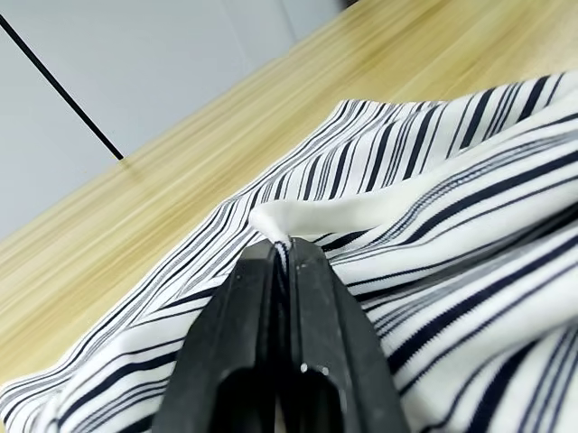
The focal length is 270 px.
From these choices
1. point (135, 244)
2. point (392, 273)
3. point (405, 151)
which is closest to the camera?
point (392, 273)

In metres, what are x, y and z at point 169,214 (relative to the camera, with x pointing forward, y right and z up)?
(0.283, -0.125, 0.018)

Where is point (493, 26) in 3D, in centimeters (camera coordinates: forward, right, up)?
(27.2, 20.6, 20.8)

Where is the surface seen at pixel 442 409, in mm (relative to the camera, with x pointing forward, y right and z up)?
(68, 38, -44)

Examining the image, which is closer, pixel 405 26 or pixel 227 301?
pixel 227 301

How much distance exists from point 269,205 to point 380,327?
58mm

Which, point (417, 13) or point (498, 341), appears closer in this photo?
point (498, 341)

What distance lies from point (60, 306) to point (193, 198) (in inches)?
5.85

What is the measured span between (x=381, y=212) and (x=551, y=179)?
0.171ft

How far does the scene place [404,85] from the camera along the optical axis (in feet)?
0.845

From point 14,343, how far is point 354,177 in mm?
298

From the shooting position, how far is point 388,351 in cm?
7.4

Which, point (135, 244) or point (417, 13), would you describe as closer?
point (135, 244)

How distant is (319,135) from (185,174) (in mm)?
202

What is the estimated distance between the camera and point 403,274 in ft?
0.276

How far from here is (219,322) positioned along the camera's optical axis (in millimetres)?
60

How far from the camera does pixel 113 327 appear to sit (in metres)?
0.174

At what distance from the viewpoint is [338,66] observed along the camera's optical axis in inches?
16.87

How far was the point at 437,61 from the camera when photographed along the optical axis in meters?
0.267

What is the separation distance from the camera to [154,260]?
0.724 ft

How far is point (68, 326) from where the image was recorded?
0.202 meters

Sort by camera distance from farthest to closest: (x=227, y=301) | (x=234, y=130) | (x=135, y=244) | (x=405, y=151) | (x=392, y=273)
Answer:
(x=234, y=130)
(x=135, y=244)
(x=405, y=151)
(x=392, y=273)
(x=227, y=301)

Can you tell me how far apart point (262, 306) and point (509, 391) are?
64 millimetres
